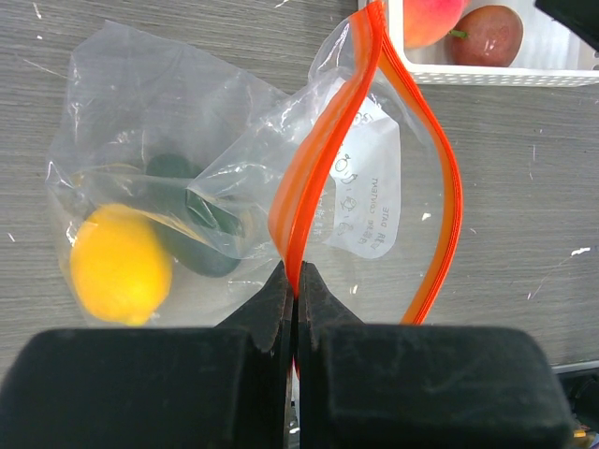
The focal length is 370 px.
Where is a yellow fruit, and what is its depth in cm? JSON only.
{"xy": [122, 267], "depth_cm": 25.5}
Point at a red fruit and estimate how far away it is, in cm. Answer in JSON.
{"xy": [429, 19], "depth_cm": 27.9}
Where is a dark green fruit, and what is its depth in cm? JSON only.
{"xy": [202, 259], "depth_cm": 30.0}
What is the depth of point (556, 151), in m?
0.42
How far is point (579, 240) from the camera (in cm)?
45.0
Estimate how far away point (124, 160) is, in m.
0.29
